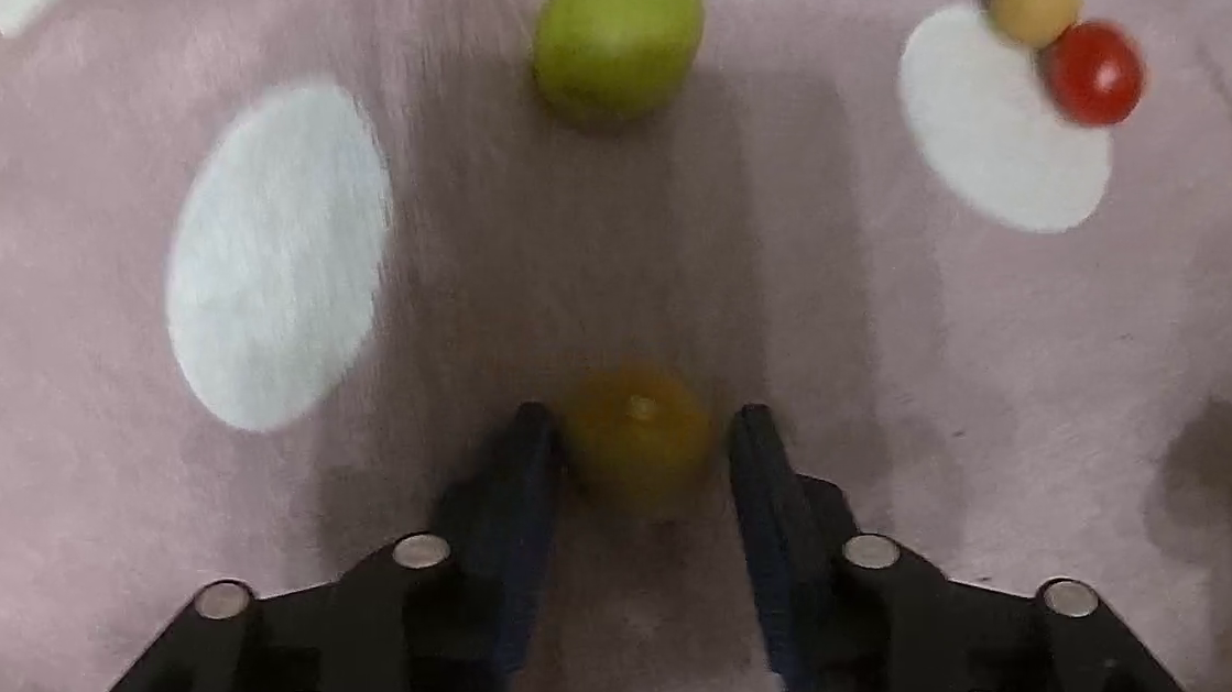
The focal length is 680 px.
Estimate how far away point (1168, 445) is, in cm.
12.8
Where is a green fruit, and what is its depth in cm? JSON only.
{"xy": [619, 32], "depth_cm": 13.1}
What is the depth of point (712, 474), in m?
0.13
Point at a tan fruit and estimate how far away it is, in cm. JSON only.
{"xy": [1032, 1], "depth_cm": 15.7}
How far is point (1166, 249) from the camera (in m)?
0.15
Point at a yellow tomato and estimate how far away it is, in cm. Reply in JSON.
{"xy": [641, 447], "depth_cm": 10.9}
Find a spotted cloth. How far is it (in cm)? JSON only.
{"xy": [99, 180], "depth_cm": 13.7}
